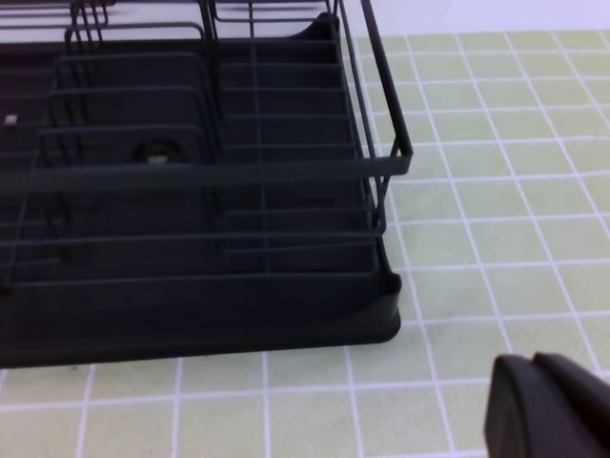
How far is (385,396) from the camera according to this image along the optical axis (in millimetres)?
346

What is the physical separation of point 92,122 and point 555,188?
14.45 inches

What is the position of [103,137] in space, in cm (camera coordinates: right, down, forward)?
(-14.8, -8.4, 45.0)

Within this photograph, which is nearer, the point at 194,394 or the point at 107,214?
the point at 194,394

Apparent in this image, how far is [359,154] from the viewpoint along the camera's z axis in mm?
443

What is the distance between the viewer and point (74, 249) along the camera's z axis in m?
0.386

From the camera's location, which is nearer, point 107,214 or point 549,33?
point 107,214

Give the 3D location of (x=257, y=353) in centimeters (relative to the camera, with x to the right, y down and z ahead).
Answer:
(-2.3, 6.6, 35.8)

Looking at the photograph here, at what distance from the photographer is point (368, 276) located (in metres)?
0.376

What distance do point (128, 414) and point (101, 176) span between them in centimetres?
14.3

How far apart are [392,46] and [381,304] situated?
309 millimetres

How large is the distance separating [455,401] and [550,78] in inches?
13.63

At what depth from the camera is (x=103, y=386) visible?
34.1 cm

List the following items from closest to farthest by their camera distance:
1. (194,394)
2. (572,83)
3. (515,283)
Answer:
(194,394) → (515,283) → (572,83)

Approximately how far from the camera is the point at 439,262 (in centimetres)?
40.9

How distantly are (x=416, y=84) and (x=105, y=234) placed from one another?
1.004 ft

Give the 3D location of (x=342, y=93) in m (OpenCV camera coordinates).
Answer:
(0.040, -0.129, 0.492)

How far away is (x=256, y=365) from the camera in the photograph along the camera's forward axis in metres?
0.353

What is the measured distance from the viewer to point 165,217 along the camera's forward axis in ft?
1.334

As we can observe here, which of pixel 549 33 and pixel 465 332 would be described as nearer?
pixel 465 332

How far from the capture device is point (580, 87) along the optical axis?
21.21 inches

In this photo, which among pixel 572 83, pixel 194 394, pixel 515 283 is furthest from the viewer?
pixel 572 83

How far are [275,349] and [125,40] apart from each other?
1.084 ft
